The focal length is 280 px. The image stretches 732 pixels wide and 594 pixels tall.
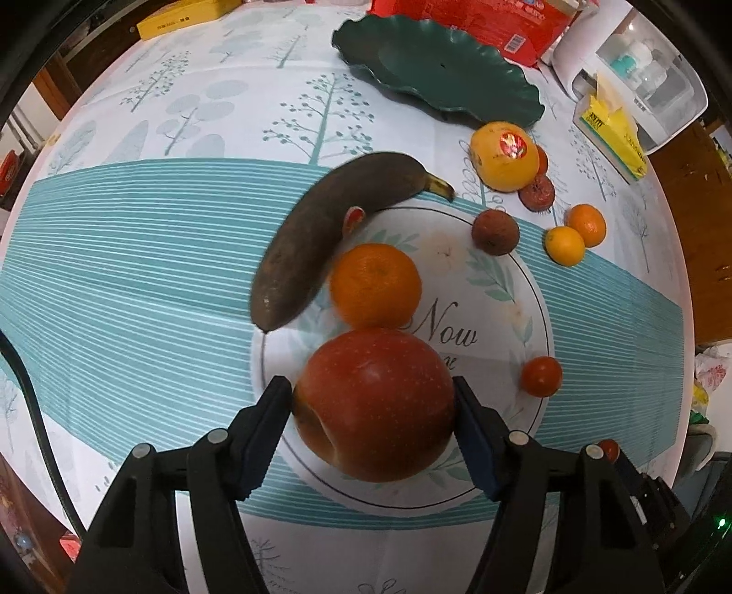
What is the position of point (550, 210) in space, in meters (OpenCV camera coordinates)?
(0.163, -0.088, 0.197)

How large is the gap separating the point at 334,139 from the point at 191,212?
115mm

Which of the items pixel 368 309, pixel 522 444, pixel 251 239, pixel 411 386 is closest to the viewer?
pixel 522 444

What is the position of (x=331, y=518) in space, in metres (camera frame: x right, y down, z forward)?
(-0.020, 0.125, 0.134)

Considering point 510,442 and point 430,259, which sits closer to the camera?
point 510,442

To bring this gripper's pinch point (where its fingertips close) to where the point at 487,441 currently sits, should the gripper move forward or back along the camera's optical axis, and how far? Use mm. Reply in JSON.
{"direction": "back", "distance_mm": 61}

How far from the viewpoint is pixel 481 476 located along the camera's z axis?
66mm

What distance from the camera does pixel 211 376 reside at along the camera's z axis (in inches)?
5.52

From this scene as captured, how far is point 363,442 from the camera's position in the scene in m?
0.083

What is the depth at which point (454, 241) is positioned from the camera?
0.178m

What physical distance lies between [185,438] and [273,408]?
0.320ft

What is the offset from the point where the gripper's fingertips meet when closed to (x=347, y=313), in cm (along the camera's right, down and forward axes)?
(-0.8, -3.3, 0.4)

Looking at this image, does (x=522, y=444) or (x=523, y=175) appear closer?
(x=522, y=444)

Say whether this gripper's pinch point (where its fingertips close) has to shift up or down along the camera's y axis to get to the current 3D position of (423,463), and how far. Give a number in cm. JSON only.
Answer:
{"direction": "down", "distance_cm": 2.0}

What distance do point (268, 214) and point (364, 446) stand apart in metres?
0.144

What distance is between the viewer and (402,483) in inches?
5.70

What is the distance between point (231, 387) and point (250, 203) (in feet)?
0.374

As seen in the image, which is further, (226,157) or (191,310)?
(226,157)

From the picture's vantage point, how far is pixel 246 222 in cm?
16.0

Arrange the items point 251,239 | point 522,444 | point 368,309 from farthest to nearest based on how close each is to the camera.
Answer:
point 251,239, point 368,309, point 522,444

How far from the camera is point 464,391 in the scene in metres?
0.096

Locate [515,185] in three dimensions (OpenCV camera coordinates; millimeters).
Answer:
(111, -92, 170)

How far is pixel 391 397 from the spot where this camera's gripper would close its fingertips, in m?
0.047

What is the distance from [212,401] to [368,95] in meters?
0.264

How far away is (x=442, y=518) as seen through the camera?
14.3cm

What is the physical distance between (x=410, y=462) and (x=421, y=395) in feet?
0.081

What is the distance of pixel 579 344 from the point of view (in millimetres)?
181
